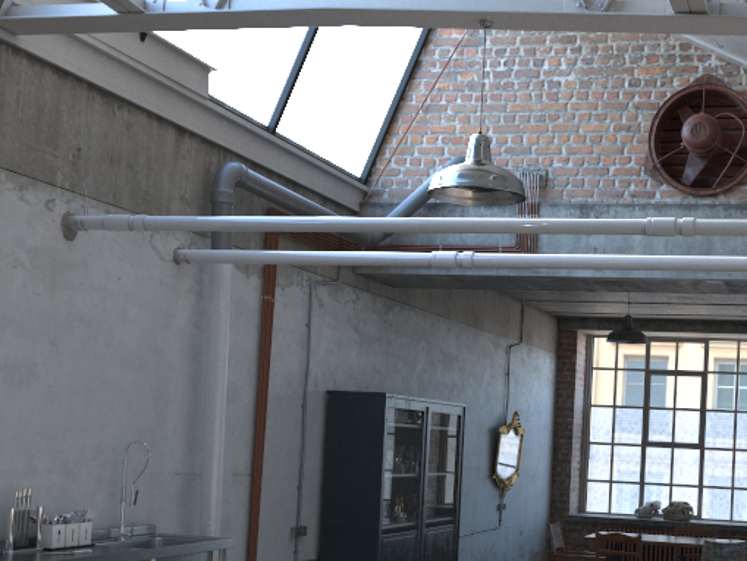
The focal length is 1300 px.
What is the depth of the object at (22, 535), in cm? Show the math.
Endpoints: (13, 506), (13, 554)
Real span ≈ 27.1 cm
Span in pixels = 554 − 506 = 48 px
Distance = focal length × real span ÷ span in pixels = 1300 × 27.1 ÷ 48 = 734.0 cm
